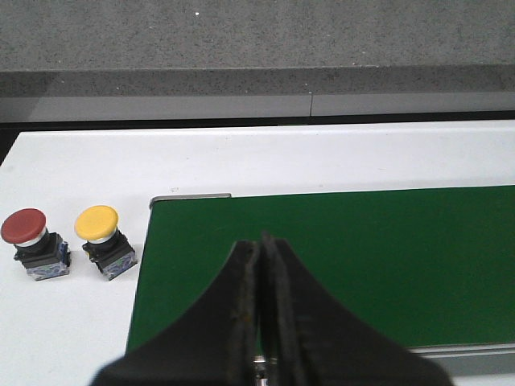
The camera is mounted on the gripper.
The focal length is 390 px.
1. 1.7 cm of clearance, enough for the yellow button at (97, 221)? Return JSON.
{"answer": false}
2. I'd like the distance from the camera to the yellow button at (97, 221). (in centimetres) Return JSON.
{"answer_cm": 36.1}
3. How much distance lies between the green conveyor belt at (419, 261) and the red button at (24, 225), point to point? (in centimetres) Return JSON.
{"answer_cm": 34.8}
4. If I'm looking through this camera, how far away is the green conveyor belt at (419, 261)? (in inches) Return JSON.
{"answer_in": 13.2}
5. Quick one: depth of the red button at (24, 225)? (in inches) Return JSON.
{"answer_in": 14.1}
